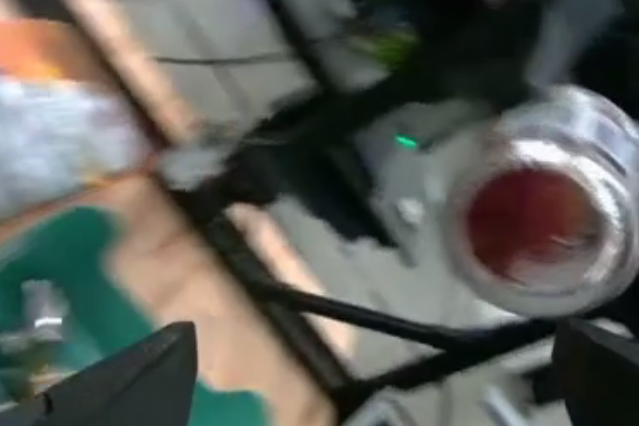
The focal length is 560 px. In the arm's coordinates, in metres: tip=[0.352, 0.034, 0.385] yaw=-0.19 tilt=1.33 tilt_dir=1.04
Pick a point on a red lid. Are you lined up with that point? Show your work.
Red lid: pixel (547, 215)
Going straight down, the gripper lands: left of the picture
Gap right in the picture ≈ 0.010 m
Gap up in the picture ≈ 0.022 m
Picture right, in the arm's axes = (cos(yaw), sin(yaw)) = (cos(-0.19), sin(-0.19)) = (0.982, -0.189)
Picture up, in the arm's axes = (-sin(yaw), cos(yaw)) = (0.189, 0.982)
Move = gap right × picture right + gap up × picture up = 0.010 × (0.982, -0.189) + 0.022 × (0.189, 0.982) = (0.014, 0.020) m
New position = tip + move = (0.352, 0.034) + (0.014, 0.020) = (0.366, 0.054) m
Length of the move = √(0.014² + 0.020²) = 0.024 m
Lined up (within 0.02 m)? 0.024 ≥ 0.02, so no
